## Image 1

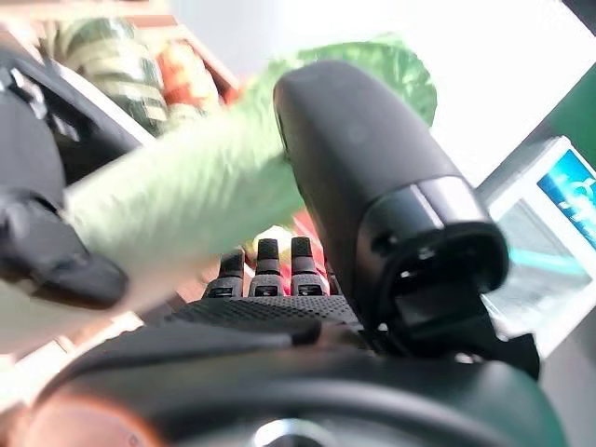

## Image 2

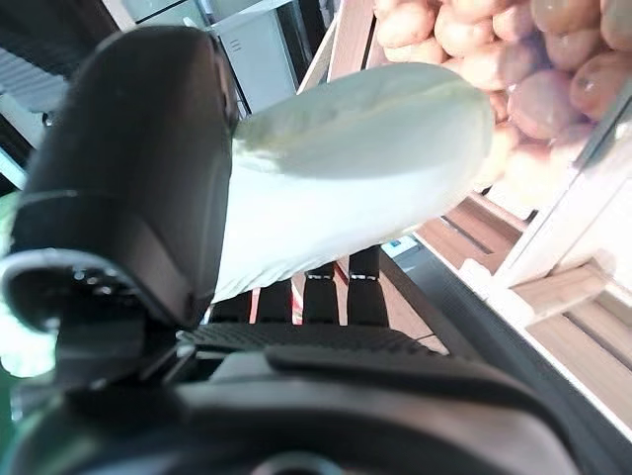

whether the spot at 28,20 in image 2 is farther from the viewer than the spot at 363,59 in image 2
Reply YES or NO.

NO

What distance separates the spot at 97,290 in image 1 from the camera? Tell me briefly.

Depth: 15.0 centimetres.

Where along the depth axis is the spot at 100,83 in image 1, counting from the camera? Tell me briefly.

About 38.6 centimetres.

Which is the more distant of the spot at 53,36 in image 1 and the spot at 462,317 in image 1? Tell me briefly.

My answer is the spot at 53,36 in image 1.

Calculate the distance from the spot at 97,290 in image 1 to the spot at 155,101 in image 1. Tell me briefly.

36.2 centimetres or so.

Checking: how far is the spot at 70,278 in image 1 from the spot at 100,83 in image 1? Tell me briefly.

I get 36.3 centimetres.

